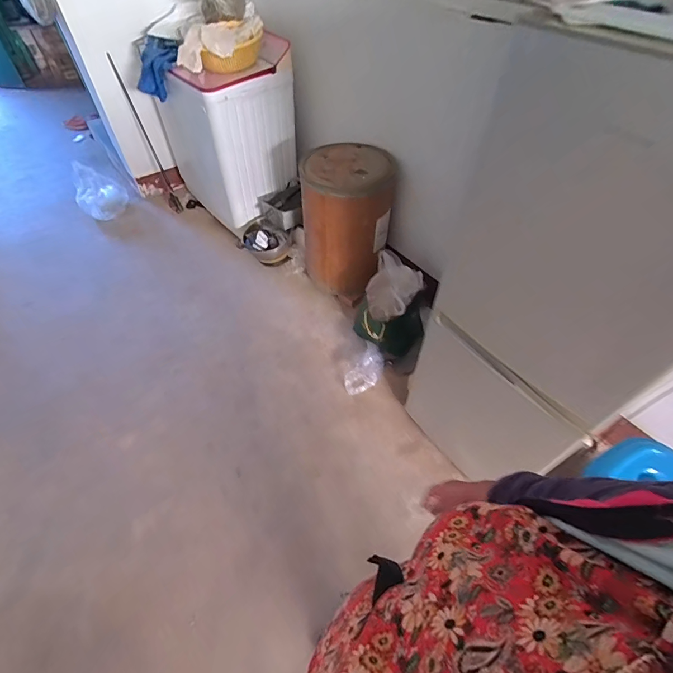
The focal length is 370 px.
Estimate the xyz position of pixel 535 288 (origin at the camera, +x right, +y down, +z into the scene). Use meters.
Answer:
(0.667, -0.160, 1.234)

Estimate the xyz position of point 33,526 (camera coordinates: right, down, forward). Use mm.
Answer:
(-1150, 722, 1394)

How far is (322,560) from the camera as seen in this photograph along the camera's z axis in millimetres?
1259

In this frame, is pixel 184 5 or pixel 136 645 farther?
pixel 184 5

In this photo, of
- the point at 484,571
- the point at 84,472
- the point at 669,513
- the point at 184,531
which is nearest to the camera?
the point at 669,513

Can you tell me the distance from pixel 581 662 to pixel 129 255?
8.699ft

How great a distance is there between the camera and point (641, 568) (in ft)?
0.66

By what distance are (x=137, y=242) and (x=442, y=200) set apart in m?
2.00

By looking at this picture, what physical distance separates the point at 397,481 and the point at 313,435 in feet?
1.28

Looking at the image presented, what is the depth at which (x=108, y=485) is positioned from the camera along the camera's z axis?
5.008ft

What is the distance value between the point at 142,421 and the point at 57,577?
613mm

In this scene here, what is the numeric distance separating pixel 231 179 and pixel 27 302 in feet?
4.33

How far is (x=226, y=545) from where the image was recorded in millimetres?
1294

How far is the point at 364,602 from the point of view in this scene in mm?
390

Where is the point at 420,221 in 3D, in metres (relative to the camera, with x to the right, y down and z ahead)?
(0.383, -0.527, 1.688)

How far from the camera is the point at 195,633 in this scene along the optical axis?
114.9cm

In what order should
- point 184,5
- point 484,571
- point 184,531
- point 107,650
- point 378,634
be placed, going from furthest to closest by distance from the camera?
point 184,5, point 184,531, point 107,650, point 378,634, point 484,571

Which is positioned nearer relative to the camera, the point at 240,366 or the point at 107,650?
the point at 107,650

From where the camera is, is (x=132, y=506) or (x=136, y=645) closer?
(x=136, y=645)

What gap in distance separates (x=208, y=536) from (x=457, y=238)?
1.42 meters

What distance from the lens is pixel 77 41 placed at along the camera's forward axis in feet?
6.70

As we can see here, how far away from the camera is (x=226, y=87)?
1773 millimetres

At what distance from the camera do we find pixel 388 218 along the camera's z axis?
1.87 meters
